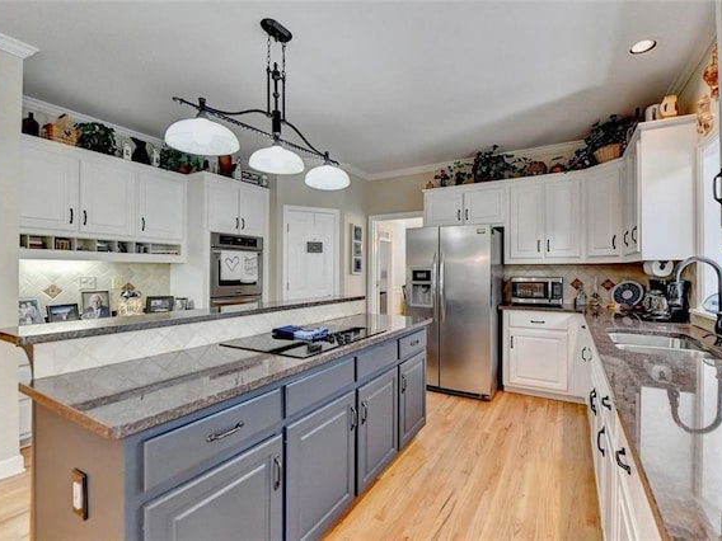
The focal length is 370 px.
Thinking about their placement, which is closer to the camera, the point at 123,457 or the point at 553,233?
the point at 123,457

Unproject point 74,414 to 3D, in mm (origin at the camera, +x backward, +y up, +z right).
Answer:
(-1037, -398, -788)

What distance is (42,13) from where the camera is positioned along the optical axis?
2065 millimetres

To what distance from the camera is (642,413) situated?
3.21 feet

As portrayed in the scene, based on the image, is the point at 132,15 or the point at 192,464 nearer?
the point at 192,464

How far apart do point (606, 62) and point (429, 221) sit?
2.26 metres

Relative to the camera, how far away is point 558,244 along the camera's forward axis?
12.1 ft

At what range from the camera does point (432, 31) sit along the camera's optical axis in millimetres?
2143

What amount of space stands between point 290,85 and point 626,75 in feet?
7.97

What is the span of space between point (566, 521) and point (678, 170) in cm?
233

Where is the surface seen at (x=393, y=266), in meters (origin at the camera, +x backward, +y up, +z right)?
(-6.66, 0.08, 0.61)

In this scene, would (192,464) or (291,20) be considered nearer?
(192,464)

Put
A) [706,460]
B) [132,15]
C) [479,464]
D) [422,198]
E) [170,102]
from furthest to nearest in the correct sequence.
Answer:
[422,198] → [170,102] → [479,464] → [132,15] → [706,460]

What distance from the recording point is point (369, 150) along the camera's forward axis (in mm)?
4233

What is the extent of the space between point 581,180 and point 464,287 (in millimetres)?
1544

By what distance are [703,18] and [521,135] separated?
5.78ft

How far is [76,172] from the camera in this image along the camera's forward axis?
3053 millimetres

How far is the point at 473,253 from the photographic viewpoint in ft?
11.9

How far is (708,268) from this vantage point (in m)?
2.31

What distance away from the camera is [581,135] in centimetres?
367

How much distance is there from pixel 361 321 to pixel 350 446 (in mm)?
905

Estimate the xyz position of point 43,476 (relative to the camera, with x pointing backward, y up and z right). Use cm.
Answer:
(-129, -71, -108)

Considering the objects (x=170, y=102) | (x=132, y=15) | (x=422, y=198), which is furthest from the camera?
(x=422, y=198)
